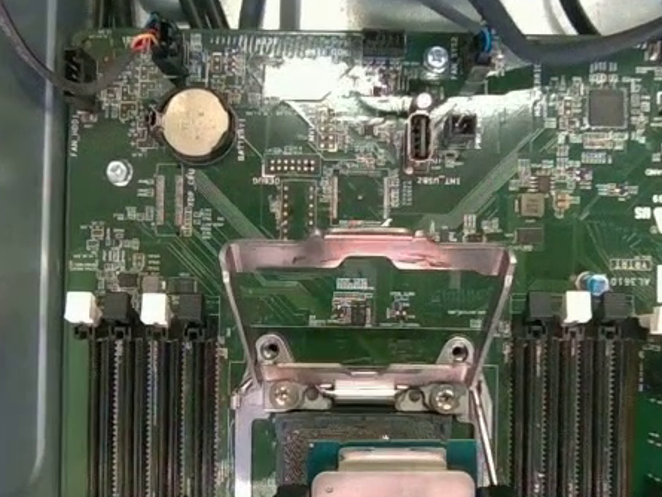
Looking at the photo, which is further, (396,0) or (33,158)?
(396,0)

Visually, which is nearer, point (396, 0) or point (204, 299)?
point (204, 299)

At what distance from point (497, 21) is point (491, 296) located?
7.6 cm

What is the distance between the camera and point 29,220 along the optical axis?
0.167 metres

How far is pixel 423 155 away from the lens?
0.167 metres

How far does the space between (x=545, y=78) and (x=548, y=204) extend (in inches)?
1.51

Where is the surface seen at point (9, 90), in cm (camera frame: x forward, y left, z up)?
(15.8, 8.3, 4.1)

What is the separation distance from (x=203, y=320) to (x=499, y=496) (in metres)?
0.088

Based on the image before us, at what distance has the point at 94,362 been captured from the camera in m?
0.175

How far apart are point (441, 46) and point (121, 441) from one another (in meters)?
0.151

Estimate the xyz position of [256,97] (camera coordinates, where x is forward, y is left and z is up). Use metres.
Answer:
(0.181, 0.022, 0.045)

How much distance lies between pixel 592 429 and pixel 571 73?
0.107 m

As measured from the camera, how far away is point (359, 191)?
0.178 meters

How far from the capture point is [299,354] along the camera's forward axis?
0.175 metres

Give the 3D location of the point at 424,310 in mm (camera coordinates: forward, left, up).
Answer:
(174, -28, -18)

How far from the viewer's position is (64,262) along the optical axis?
18.1 centimetres

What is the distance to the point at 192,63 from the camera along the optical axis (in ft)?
0.601

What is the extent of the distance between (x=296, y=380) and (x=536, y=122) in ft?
0.343

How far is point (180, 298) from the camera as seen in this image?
162 mm

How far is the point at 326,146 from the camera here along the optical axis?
0.179 metres

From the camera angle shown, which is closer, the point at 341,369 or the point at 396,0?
the point at 341,369
